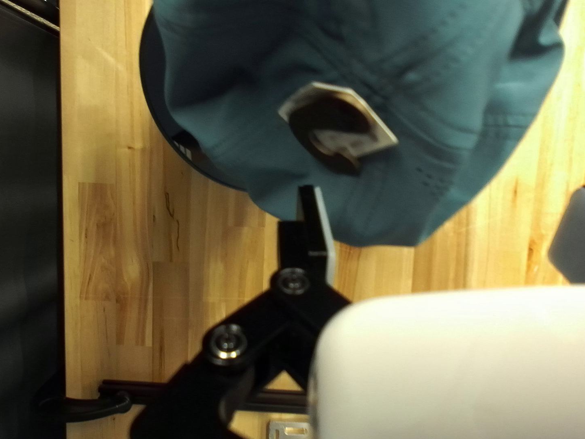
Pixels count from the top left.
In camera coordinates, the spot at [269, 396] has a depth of 54 cm.
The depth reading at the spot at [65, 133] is 49 cm.
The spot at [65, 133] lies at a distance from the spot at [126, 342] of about 27 cm.
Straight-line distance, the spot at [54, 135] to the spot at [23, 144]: 7 cm.
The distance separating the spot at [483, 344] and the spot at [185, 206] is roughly 47 cm.
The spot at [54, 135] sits 58 cm from the camera.
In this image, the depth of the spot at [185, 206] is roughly 51 cm.
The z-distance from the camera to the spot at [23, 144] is 52 cm.
